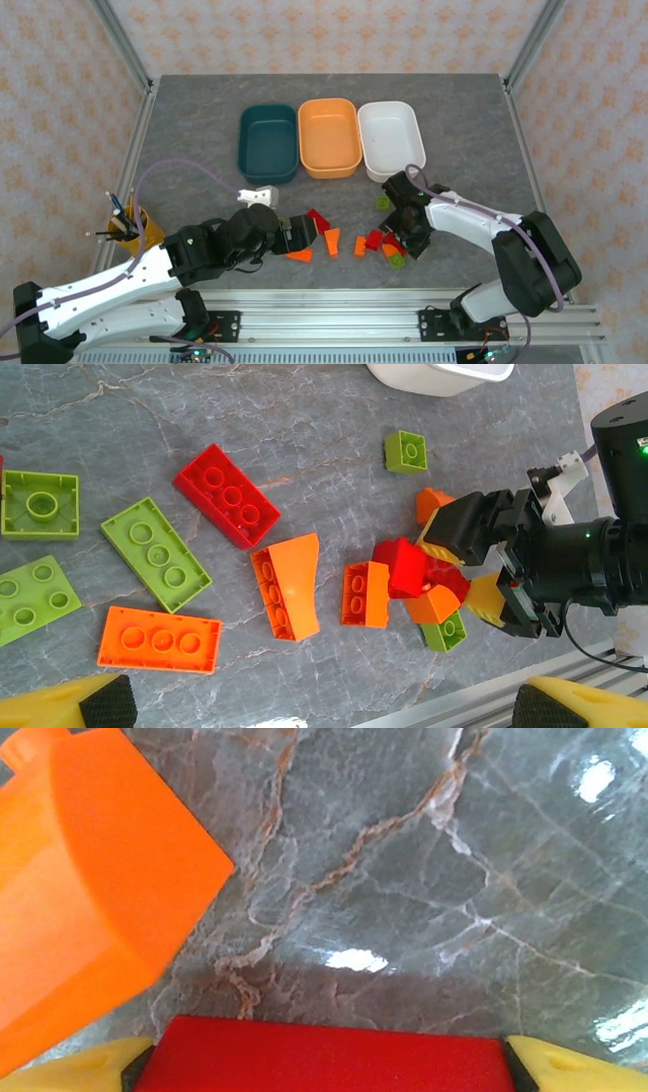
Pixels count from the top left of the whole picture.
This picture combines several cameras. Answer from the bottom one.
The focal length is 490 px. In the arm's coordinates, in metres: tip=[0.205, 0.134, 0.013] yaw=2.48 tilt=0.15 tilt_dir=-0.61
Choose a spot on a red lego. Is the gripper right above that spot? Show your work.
Red lego: pixel (323, 1083)
Where the gripper would land: (328, 1062)
Gap right in the image ≈ 0.001 m
Gap up in the image ≈ 0.007 m (as if seen from straight overhead; perspective puts the point's pixel below the landing spot)
Image right, in the arm's axes = (cos(yaw), sin(yaw)) = (cos(2.48), sin(2.48)) = (-0.789, 0.614)
Image up, in the arm's axes = (-sin(yaw), cos(yaw)) = (-0.614, -0.789)
Move = gap right * image right + gap up * image up = 0.001 * (-0.789, 0.614) + 0.007 * (-0.614, -0.789) = (-0.005, -0.005) m
New position = tip + move = (0.205, 0.134) + (-0.005, -0.005) = (0.200, 0.129) m
Distance to move = sqrt((-0.005)^2 + (-0.005)^2) = 0.007 m
Lined up (within 0.02 m)? 0.007 < 0.02, so yes
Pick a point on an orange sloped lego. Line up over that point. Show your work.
Orange sloped lego: pixel (61, 896)
Where the gripper would land: (328, 1062)
Gap right in the image ≈ -0.025 m
Gap up in the image ≈ 0.047 m
Image right, in the arm's axes = (cos(yaw), sin(yaw)) = (cos(2.48), sin(2.48)) = (-0.789, 0.614)
Image up, in the arm's axes = (-sin(yaw), cos(yaw)) = (-0.614, -0.789)
Move = gap right * image right + gap up * image up = -0.025 * (-0.789, 0.614) + 0.047 * (-0.614, -0.789) = (-0.009, -0.052) m
New position = tip + move = (0.205, 0.134) + (-0.009, -0.052) = (0.196, 0.082) m
Distance to move = sqrt((-0.009)^2 + (-0.052)^2) = 0.053 m
Lined up to begin with (within 0.02 m)? 0.053 >= 0.02, so no
